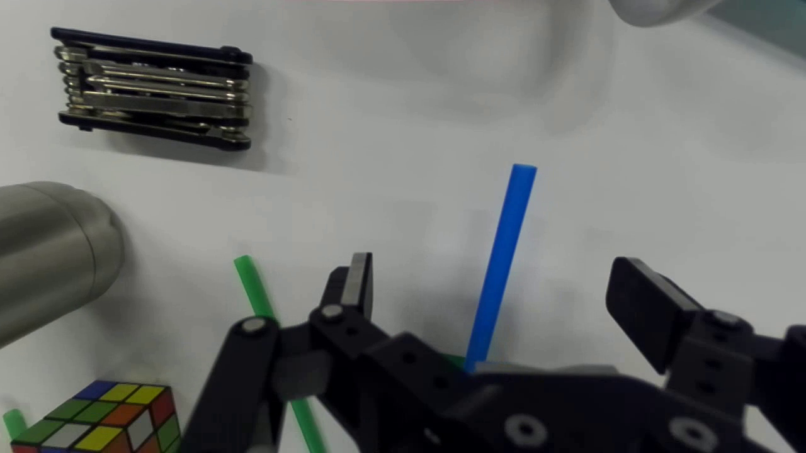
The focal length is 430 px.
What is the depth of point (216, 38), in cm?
20.5
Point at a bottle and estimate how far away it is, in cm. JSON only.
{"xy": [47, 255], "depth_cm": 19.6}
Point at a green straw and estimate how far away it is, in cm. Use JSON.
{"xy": [255, 285], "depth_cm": 23.5}
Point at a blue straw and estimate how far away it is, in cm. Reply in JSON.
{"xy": [501, 267], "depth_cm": 15.5}
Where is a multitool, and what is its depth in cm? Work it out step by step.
Pixel: (154, 89)
Edges: (63, 80), (248, 100)
Apparent size = sqrt((248 - 63)**2 + (100 - 80)**2) = 186 px
True size ~ 8.3 cm
Distance = focal length * true size / apparent size = 430 * 8.3 / 186 = 19.2 cm
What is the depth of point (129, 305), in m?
0.255
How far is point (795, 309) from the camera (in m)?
0.199
